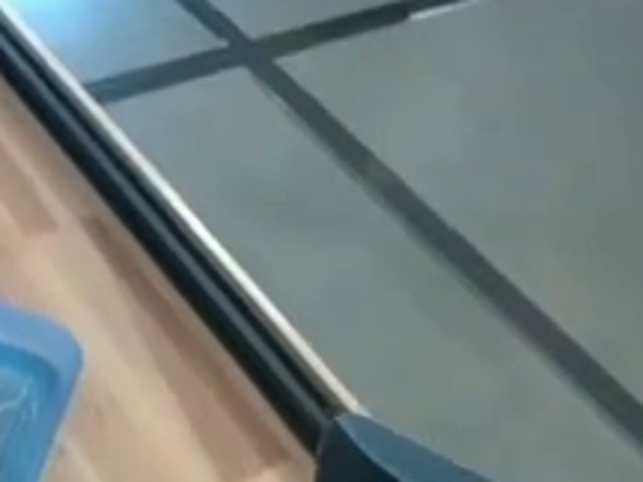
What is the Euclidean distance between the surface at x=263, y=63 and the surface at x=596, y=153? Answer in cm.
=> Around 74.8 centimetres.
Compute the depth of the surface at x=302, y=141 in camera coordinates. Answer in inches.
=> 81.2 inches.
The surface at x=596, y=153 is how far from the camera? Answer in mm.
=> I'd say 2342 millimetres.
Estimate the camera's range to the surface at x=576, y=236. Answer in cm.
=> Roughly 211.3 centimetres from the viewpoint.
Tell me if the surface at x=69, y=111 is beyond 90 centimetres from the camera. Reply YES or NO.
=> NO.
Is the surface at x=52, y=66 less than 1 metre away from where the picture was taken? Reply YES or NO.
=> YES.
